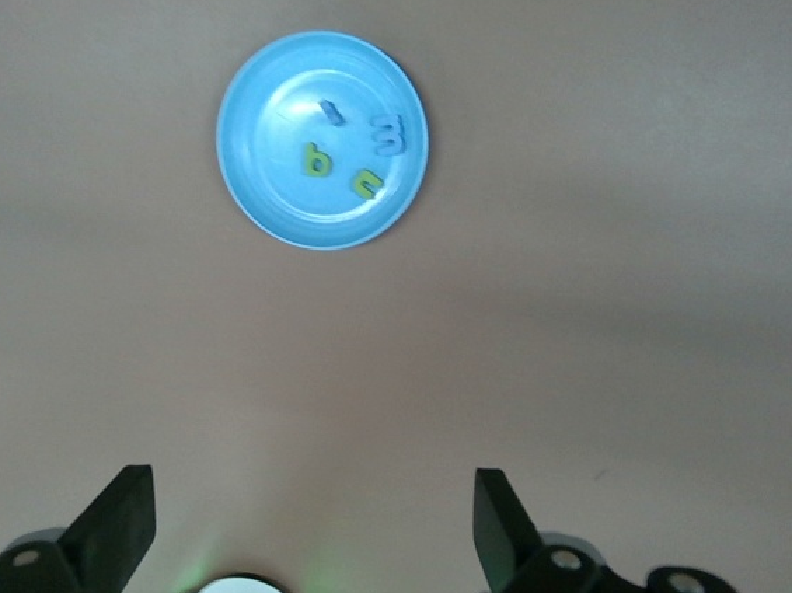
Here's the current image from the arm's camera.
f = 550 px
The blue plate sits 524 mm from the camera.
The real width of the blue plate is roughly 199 mm.
